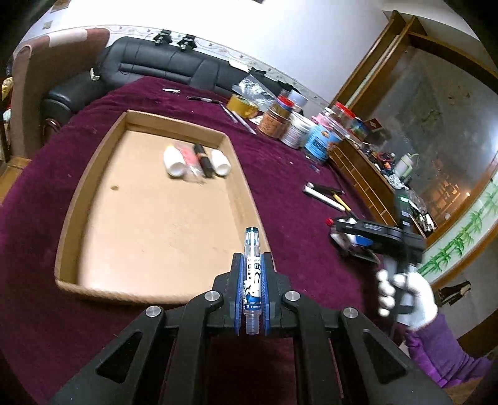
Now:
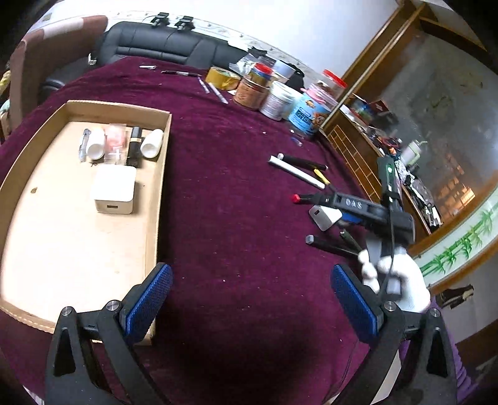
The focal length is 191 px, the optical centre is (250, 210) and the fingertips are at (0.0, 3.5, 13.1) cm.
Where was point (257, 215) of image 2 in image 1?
[308, 237]
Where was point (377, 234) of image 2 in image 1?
[393, 254]
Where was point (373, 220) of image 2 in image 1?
[390, 241]
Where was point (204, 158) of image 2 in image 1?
[260, 190]
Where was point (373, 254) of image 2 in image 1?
[389, 272]
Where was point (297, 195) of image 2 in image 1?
[331, 219]
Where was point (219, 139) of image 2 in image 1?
[263, 172]
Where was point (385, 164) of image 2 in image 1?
[398, 194]
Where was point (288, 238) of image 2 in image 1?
[332, 255]
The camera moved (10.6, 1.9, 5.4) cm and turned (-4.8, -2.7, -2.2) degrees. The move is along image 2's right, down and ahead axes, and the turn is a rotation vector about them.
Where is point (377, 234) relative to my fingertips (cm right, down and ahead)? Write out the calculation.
Same point in image 1: (393, 254)
Lens distortion: too large to triangulate
Depth ≈ 21.8 cm
Right of the camera ≈ 17.4 cm
Down from the camera ≈ 3.2 cm
Offset = (right, down, depth) - fingertips = (17.4, 3.2, 21.8) - (0.0, 3.5, 13.1) = (17.4, -0.3, 8.7) cm
Between the fingers? no
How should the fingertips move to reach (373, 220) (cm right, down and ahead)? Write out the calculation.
Same point in image 1: (390, 241)
Lens distortion: too large to triangulate
Depth ≈ 20.6 cm
Right of the camera ≈ 15.6 cm
Down from the camera ≈ 1.3 cm
Offset = (right, down, depth) - fingertips = (15.6, 1.3, 20.6) - (0.0, 3.5, 13.1) = (15.6, -2.2, 7.5) cm
Between the fingers? no
